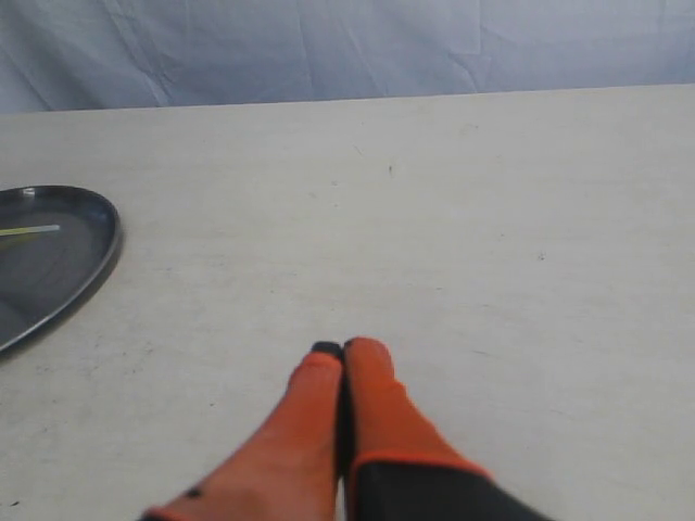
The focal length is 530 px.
Operator: Depth of pixel (422, 406) from the viewer? I need it in centimeters. Don't use digits.
Robot: thirty centimetres
Operator: distance from camera to pixel (378, 156)? I need it in centimeters. Don't use digits.
Robot: fifty-four centimetres
Operator: Pixel (206, 246) is how far from the camera? I need it in centimeters. Don't use digits.
Robot: forty-five centimetres
Operator: Compare the depth of pixel (100, 444) and pixel (192, 212). Which is farther?
Robot: pixel (192, 212)
